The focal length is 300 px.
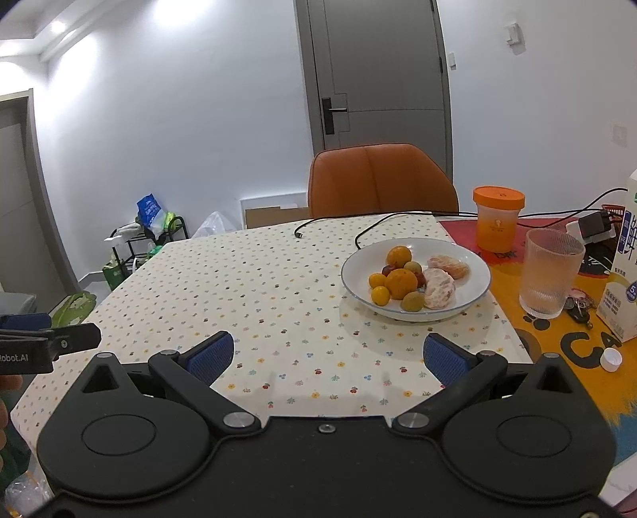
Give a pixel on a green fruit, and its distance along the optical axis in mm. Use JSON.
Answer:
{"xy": [411, 301], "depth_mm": 354}

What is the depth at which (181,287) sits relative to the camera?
1.643 feet

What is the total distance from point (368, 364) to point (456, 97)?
173.2cm

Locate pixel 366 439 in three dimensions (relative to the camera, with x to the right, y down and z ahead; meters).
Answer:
(0.008, 0.035, 0.051)

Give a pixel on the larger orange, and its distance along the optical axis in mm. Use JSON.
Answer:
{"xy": [401, 283], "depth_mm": 375}

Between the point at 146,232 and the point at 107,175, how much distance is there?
2.157 ft

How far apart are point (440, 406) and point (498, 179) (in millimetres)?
1433

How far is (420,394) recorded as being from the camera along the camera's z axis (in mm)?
255

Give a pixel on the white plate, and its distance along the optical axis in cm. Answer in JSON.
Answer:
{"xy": [476, 293], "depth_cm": 33.7}

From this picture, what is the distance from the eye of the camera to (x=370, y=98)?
1600 millimetres

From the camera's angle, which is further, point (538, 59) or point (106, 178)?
point (106, 178)

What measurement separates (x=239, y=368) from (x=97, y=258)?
2746 millimetres

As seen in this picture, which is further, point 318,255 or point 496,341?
point 318,255

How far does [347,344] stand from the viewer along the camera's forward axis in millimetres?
333

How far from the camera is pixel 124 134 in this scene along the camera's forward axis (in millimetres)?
1684

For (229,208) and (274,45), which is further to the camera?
(229,208)

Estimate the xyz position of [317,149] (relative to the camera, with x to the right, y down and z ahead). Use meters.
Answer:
(-0.064, -0.706, 1.752)

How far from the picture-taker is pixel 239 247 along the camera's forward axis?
0.632 m

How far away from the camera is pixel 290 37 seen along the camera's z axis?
1.430 m

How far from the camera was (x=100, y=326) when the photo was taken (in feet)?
1.313
